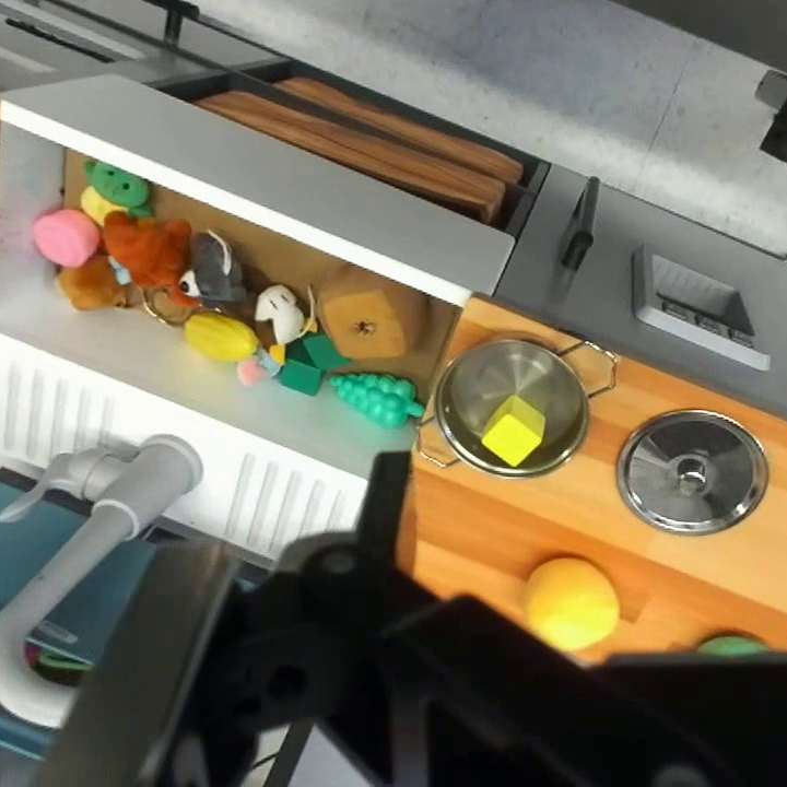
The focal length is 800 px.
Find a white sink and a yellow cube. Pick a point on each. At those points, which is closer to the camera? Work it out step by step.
White sink: pixel (222, 437), depth ≈ 58.5 cm
Yellow cube: pixel (514, 431), depth ≈ 51.8 cm
Comparison: 51.8 < 58.5
Closer: yellow cube
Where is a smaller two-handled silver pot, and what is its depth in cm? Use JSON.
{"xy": [503, 369], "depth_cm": 52.3}
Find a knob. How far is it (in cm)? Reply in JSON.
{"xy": [693, 472], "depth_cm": 54.3}
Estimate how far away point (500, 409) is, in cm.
53.2
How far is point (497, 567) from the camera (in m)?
0.600
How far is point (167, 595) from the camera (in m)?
0.099
